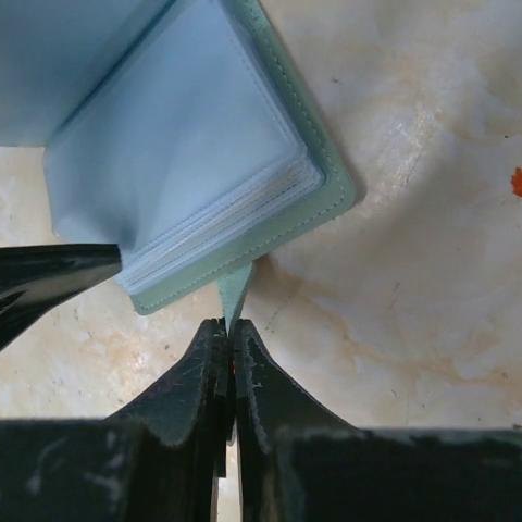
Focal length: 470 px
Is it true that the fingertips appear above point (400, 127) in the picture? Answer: No
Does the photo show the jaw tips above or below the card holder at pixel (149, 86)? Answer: Below
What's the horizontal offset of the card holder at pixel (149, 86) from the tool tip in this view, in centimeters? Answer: Left: 2.6 cm
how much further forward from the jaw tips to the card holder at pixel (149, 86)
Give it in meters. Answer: 0.059 m
